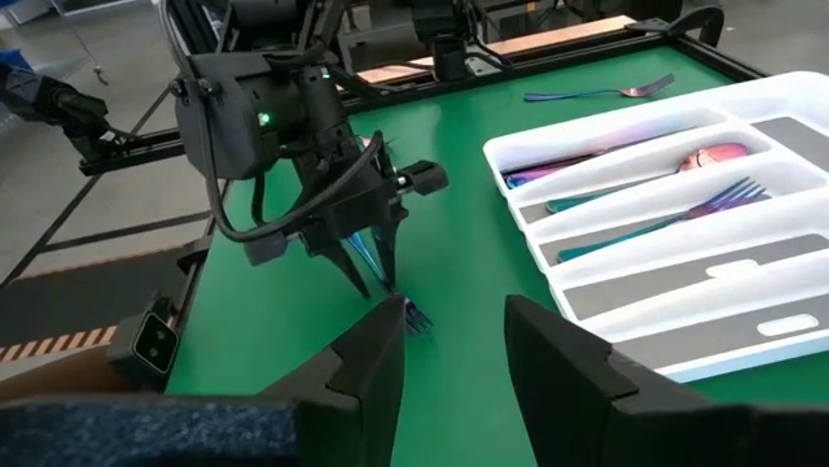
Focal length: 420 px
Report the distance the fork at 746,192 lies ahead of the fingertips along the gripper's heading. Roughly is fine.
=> 0.29 m
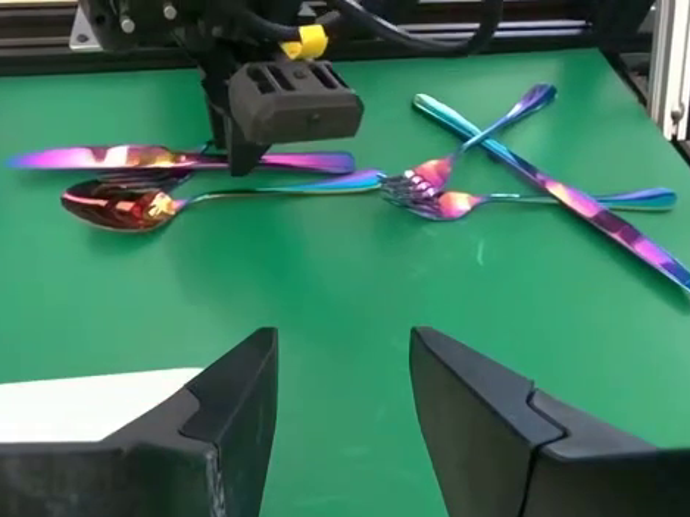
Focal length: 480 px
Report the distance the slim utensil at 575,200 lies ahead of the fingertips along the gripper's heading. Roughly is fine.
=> 0.21 m
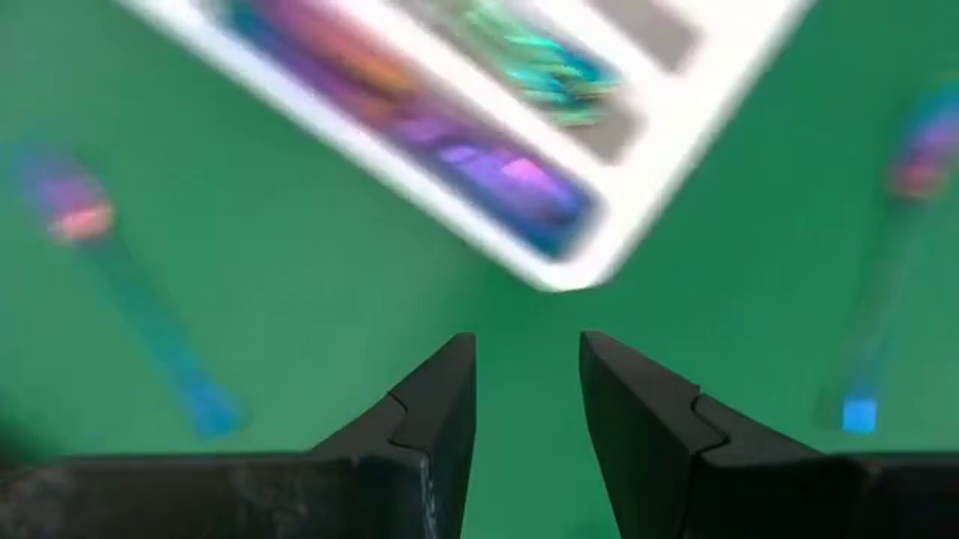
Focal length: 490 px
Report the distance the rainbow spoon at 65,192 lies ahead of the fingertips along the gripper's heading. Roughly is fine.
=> 0.19 m
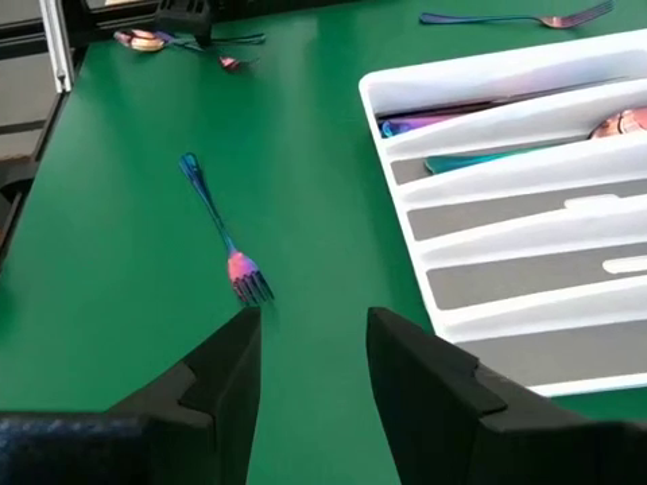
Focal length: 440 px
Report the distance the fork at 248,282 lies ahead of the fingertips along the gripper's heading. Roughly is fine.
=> 0.20 m
